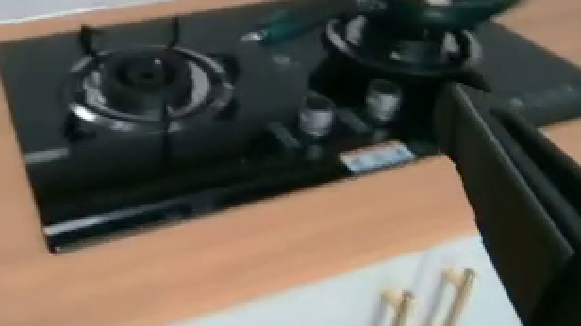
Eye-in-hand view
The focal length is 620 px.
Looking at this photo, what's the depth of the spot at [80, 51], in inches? 32.2 in.
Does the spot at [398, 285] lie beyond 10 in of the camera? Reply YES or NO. YES.
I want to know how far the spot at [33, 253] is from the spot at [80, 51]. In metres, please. 0.371 m.
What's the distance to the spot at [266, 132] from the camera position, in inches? 28.6 in.
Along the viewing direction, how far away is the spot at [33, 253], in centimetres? 54.1 cm.
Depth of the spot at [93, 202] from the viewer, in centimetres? 60.1 cm.
